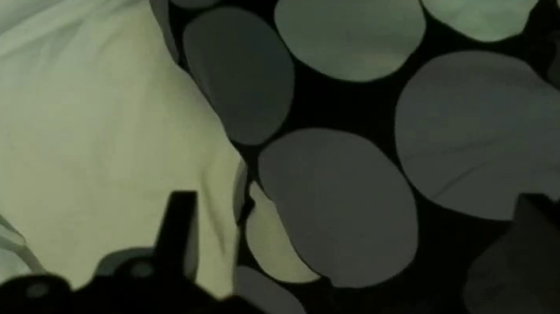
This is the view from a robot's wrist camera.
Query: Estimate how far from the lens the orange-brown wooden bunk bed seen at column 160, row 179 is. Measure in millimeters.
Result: not found
Query: In this picture, how far from the camera is the spot at column 49, row 81? Measure in millimeters.
Result: 503mm
Query: What's the distance between the spot at column 7, row 260 and the spot at column 139, row 64? Measure in millimeters.
Result: 212mm
